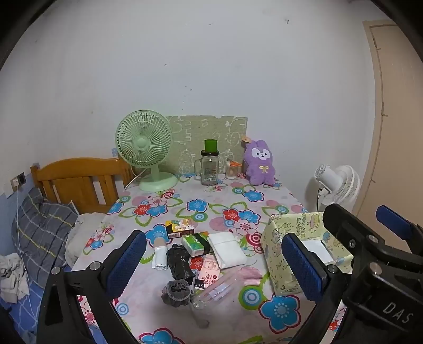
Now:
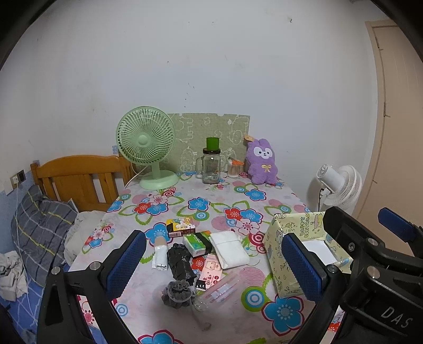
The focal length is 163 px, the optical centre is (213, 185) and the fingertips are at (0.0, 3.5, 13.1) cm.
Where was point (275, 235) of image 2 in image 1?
[271, 235]
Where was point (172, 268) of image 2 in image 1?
[171, 268]
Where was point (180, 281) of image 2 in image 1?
[179, 280]
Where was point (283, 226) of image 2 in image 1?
[279, 227]
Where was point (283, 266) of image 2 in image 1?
[279, 265]
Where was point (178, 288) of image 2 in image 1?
[177, 287]
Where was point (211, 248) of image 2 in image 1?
[210, 249]
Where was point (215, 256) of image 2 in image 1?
[213, 256]
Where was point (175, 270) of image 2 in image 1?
[174, 269]
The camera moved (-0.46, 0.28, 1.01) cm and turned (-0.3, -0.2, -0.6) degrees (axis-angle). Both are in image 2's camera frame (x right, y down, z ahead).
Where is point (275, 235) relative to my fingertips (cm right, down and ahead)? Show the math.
Same point in image 1: (271, 235)
Lens distortion: small
Without the rotation = (271, 235) rotated by (0.3, 0.2, 0.6) degrees = (271, 235)
Parallax in x = 271 - 275 = -4 px, too small to triangulate
Depth ~ 29.5 cm
Right of the camera ~ 12.4 cm
Down from the camera ~ 9.9 cm
From the fingertips = (right, down, depth) - fingertips = (12.4, 9.9, 29.5) - (0.0, 3.5, 13.1) = (12.4, 6.4, 16.4) cm
Between the fingers? no
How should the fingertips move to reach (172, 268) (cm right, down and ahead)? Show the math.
Same point in image 1: (171, 268)
Lens distortion: too large to triangulate
Depth ~ 28.9 cm
Right of the camera ~ -8.2 cm
Down from the camera ~ 16.8 cm
From the fingertips = (right, down, depth) - fingertips = (-8.2, 16.8, 28.9) - (0.0, 3.5, 13.1) = (-8.2, 13.3, 15.8) cm
Between the fingers? no
